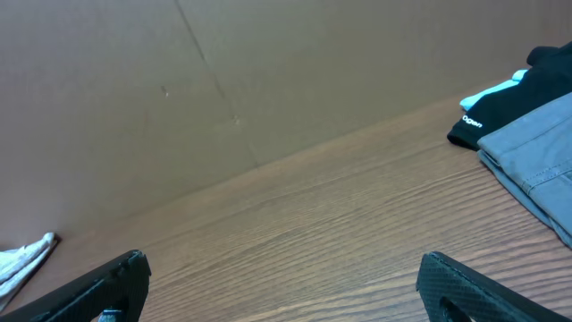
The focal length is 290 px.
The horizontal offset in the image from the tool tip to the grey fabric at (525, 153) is 26.3 cm to the right.
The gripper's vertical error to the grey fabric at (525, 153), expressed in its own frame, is 5.3 cm down.
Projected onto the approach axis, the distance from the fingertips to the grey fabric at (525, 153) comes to 21.9 cm.
